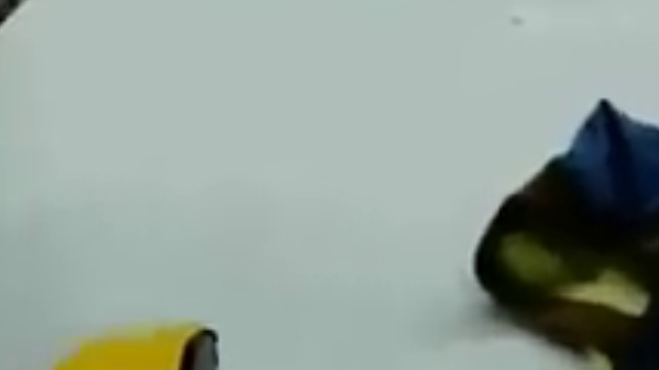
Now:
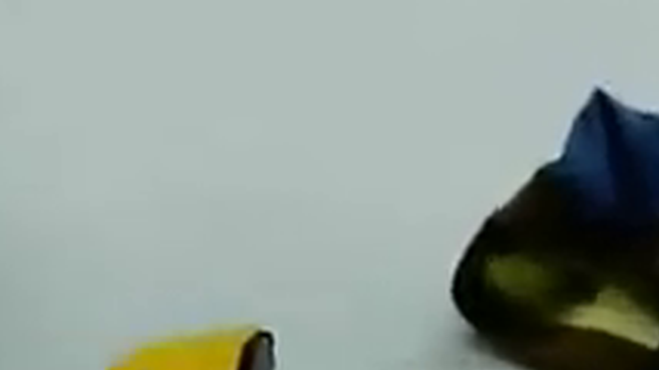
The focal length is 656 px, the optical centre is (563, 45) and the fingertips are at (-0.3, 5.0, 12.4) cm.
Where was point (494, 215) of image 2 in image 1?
[510, 199]
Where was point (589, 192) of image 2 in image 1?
[592, 186]
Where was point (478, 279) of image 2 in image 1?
[495, 256]
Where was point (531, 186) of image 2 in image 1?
[542, 175]
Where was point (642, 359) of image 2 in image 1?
[629, 324]
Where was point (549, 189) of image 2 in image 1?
[558, 180]
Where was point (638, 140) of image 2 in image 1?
[638, 145]
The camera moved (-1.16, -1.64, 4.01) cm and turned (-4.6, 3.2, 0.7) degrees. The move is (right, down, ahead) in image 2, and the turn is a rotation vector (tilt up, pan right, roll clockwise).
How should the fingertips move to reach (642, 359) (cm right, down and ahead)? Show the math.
Same point in image 1: (629, 324)
Lens distortion: large, but it has little effect on this depth
Without the rotation = (629, 324) rotated by (4.6, -3.2, -0.7) degrees = (594, 262)
Parallax in y = 262 - 359 = -97 px
Pixels from centre = 262 - 45 = 217 px
Depth = (focal length * move down - pixels from centre * move ahead) / parallax = (656 * (-1.64) - 217 * 4.01) / (-97) = (-1075.84 - 870.17) / (-97) = -1946.01 / (-97) = 20.1 cm
Right of the camera ~ 2.7 cm
Down from the camera ~ 10.5 cm
From the fingertips = (right, down, depth) - fingertips = (2.7, 10.5, 20.1) - (-0.3, 5.0, 12.4) = (3.0, 5.5, 7.7) cm
Would the fingertips close on that exact spot? no
